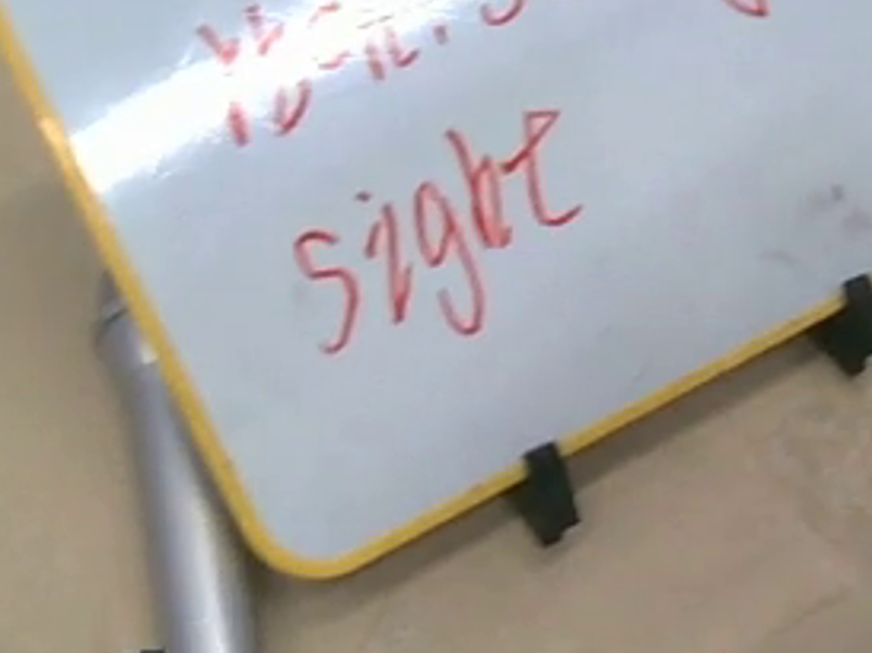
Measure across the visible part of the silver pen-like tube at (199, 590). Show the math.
True span ~ 2.8 cm
Endpoints: (153, 599), (244, 582)
Span in the image = sqrt((244 - 153)**2 + (599 - 582)**2) = 93 px
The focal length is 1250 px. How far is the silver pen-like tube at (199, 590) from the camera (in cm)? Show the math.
Distance = focal length * true span / span in the image = 1250 * 2.8 / 93 = 37.6 cm
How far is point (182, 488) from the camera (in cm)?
40.3
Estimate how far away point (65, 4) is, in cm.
37.3
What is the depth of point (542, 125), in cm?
43.7
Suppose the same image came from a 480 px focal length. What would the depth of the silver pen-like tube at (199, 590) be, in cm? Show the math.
Distance = focal length * true span / span in the image = 480 * 2.8 / 93 = 14.5 cm
